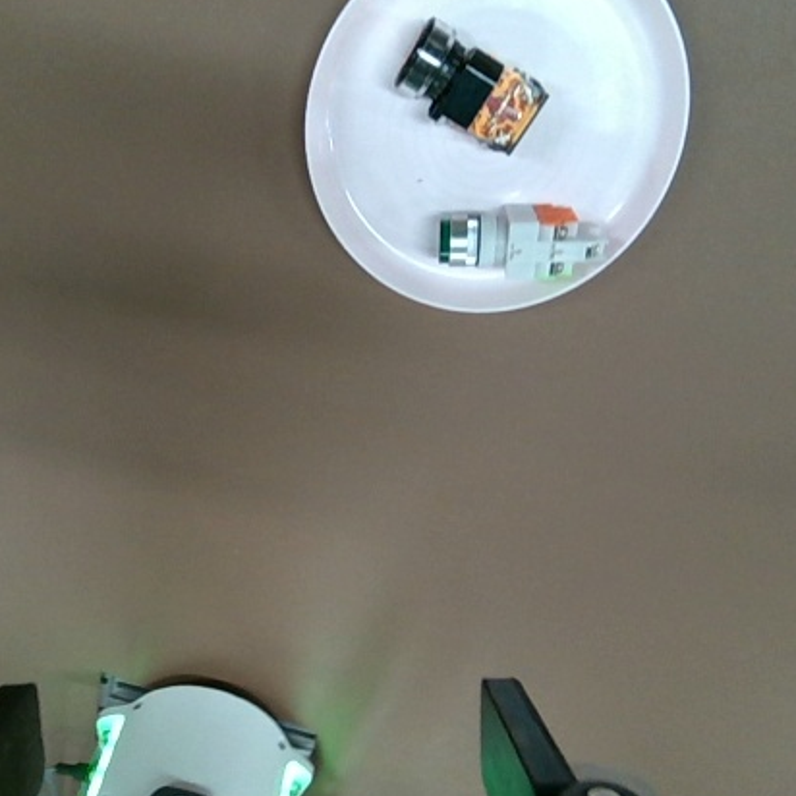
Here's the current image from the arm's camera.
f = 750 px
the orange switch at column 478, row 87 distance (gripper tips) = 30 centimeters
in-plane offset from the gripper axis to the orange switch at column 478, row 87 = right: 9 centimeters; up: 19 centimeters
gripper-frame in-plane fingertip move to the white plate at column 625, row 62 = right: 16 centimeters; up: 21 centimeters
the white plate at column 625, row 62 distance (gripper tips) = 34 centimeters
